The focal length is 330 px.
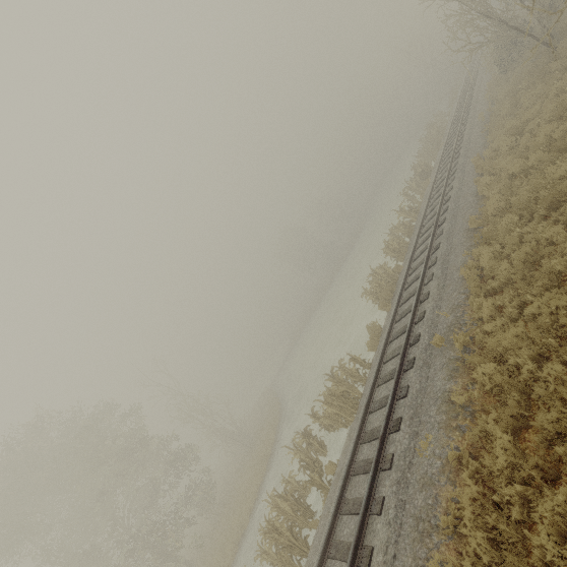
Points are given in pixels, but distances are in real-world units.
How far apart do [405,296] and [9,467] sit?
92.4 feet

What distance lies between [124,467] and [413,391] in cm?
2421

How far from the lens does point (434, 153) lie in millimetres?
29424

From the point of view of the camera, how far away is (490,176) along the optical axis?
14032 millimetres

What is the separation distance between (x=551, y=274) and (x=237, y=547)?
20600mm

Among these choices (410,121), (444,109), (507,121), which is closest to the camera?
(507,121)

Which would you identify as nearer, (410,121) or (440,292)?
(440,292)

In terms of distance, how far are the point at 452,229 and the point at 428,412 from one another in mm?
8413

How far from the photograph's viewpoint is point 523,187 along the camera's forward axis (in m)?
10.5

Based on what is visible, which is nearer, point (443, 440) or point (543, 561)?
point (543, 561)

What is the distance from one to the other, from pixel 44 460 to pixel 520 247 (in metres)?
31.5

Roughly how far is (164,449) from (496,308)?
26.2 m

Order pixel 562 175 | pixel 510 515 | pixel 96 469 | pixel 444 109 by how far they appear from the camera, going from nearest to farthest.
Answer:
pixel 510 515
pixel 562 175
pixel 96 469
pixel 444 109

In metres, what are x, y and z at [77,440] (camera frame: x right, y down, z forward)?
(-15.51, 11.85, 24.15)

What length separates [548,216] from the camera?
353 inches

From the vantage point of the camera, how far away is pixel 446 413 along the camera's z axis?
7379 millimetres

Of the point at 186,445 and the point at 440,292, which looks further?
the point at 186,445

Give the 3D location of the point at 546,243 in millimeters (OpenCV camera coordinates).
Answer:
(6471, -984, 8121)

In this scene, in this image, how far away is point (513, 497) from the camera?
504 centimetres

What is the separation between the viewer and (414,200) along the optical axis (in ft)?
84.2

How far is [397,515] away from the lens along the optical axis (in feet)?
22.1

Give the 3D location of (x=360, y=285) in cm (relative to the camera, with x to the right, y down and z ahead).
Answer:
(724, 16, 3074)
